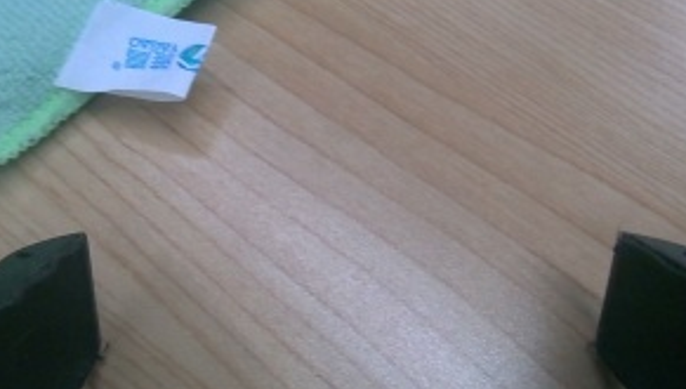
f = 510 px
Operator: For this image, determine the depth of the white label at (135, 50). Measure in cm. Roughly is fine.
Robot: 11 cm
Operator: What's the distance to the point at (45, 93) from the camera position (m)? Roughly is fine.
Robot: 0.12 m
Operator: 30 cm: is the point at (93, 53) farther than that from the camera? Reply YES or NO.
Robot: NO
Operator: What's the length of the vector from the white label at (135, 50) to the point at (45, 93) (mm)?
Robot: 25 mm
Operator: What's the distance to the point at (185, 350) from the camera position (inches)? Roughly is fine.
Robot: 4 in
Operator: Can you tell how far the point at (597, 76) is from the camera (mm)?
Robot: 130 mm
